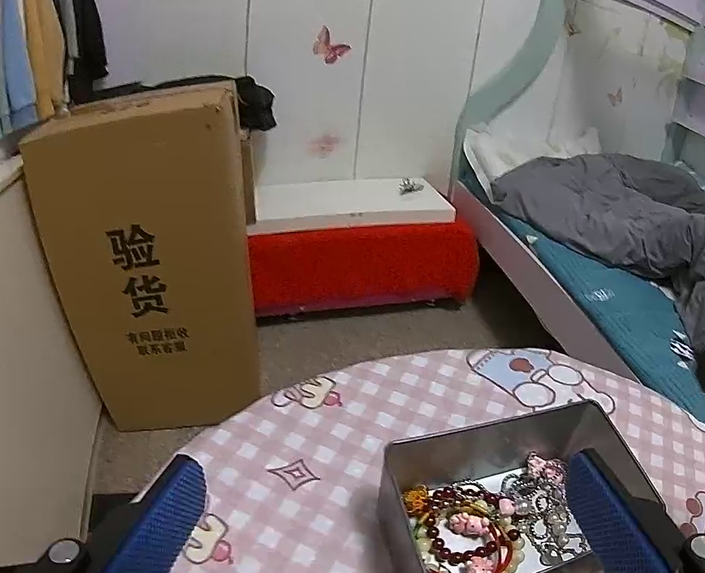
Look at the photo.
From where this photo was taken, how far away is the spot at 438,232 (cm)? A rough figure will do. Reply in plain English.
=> The distance from the camera to the spot at 438,232 is 139 centimeters.
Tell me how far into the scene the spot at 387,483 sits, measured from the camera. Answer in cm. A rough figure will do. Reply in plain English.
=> From the viewpoint of this photo, the spot at 387,483 is 22 centimeters away.
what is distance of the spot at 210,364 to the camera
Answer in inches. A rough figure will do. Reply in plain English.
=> Looking through the camera, the spot at 210,364 is about 41 inches away.
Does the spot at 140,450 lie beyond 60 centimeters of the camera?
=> yes
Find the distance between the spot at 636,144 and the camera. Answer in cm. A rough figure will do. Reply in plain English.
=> Along the camera's viewing axis, the spot at 636,144 is 169 centimeters out.
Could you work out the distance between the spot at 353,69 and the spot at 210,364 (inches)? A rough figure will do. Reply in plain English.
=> In the real scene, the spot at 353,69 and the spot at 210,364 are separated by 41 inches, point to point.
